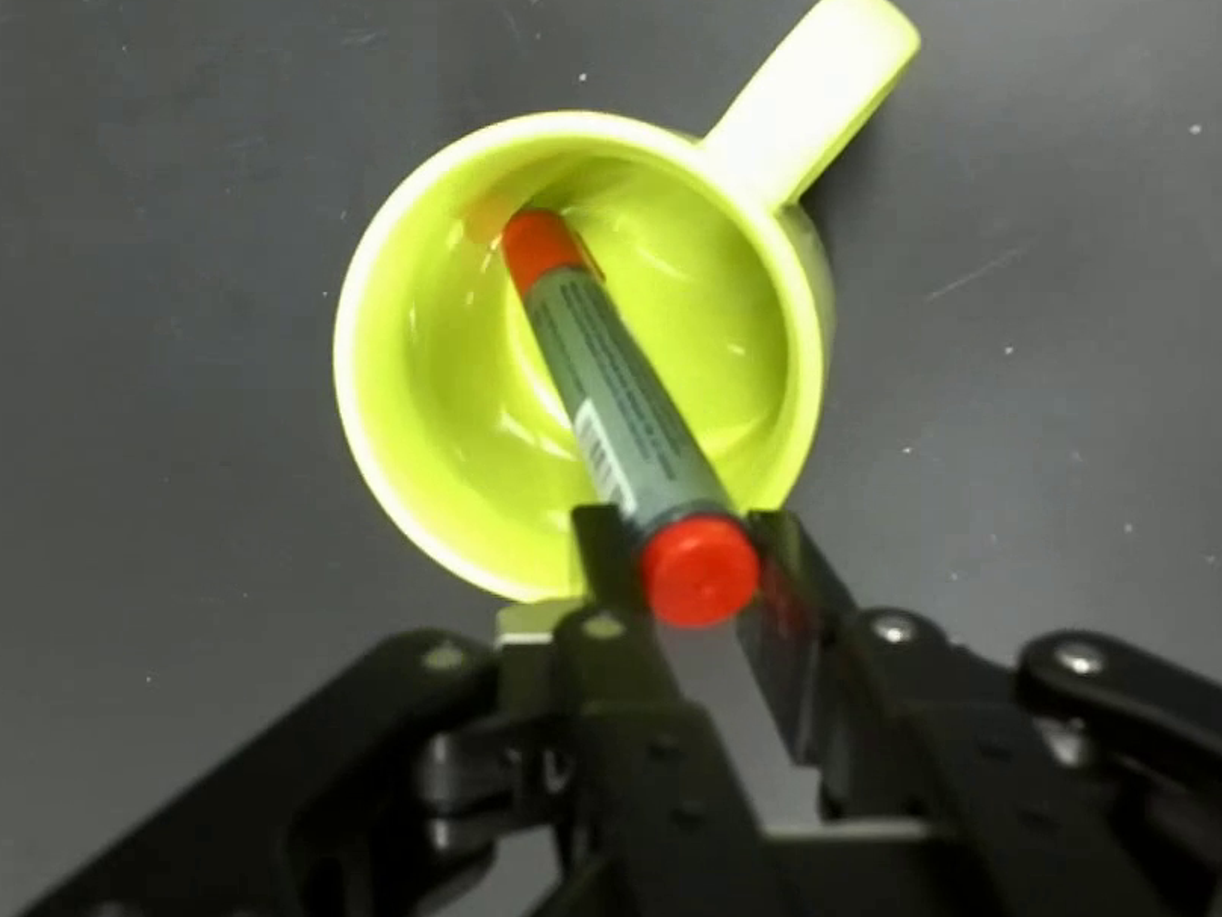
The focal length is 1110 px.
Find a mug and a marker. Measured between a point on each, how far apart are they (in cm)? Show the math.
Mug: at (360, 374), depth: about 20.3 cm
Marker: at (614, 383), depth: about 18.3 cm
Gap in the image plane: about 4.4 cm
Depth gap = 20.3 - 18.3 = 2.0 cm
Total distance = sqrt(gap in the image plane^2 + depth gap^2) = sqrt(4.4^2 + 2.0^2) = 4.8 cm
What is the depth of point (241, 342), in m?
0.323
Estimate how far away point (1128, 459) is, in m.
0.254
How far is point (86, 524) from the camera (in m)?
0.359
